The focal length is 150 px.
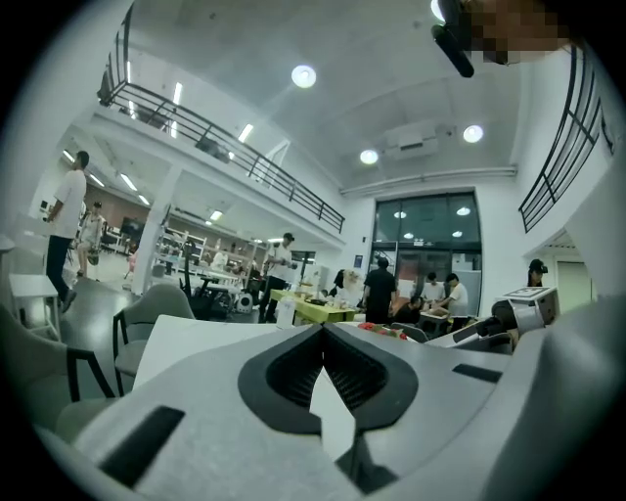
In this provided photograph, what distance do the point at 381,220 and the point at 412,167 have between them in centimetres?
222.9

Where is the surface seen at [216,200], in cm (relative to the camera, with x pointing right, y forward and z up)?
(-269.3, 336.9, 135.5)

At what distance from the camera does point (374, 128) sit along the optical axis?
362.2 cm

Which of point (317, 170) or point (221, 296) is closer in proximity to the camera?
point (221, 296)

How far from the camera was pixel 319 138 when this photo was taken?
14.302 feet

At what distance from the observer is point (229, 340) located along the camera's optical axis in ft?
1.585

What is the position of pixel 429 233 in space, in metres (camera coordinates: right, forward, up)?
(3.612, 4.121, 0.574)

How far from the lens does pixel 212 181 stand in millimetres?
2381

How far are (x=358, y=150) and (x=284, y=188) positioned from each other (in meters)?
3.015

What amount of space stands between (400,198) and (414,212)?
82.2 cm

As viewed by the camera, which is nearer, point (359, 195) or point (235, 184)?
point (235, 184)

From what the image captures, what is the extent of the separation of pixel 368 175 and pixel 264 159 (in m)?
4.107

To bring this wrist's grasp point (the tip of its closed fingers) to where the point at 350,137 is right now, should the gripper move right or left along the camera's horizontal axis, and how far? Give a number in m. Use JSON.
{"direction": "right", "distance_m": 1.061}

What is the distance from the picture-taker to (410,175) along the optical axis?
14.965 ft

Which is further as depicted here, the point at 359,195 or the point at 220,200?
the point at 359,195

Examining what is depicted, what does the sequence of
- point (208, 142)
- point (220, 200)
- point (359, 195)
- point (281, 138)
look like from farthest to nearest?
point (359, 195) > point (281, 138) > point (220, 200) > point (208, 142)

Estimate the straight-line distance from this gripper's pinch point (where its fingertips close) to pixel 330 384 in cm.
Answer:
44.3

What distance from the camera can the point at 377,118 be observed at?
3.299m

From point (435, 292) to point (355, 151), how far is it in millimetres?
5028

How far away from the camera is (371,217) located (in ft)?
17.663

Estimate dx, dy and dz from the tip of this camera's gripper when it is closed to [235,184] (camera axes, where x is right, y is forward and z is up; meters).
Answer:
(-1.754, 2.618, 1.459)

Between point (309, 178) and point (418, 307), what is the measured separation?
483.4 centimetres

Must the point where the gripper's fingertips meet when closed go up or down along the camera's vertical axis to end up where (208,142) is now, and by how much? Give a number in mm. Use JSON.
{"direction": "up", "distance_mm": 2439}

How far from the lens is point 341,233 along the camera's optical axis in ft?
19.704

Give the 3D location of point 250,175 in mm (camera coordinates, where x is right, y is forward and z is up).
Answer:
(-1602, 3128, 1800)

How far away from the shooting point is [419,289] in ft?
12.872

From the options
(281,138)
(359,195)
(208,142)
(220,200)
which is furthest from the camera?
(359,195)
